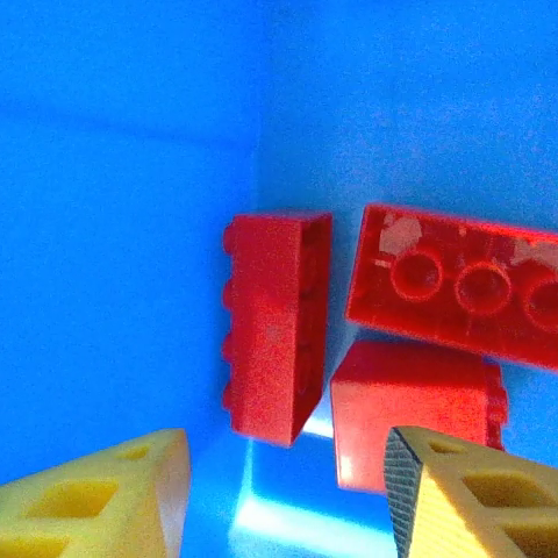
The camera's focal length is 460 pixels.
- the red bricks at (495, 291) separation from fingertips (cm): 7
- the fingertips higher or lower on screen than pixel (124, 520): higher
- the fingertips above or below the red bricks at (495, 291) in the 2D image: below
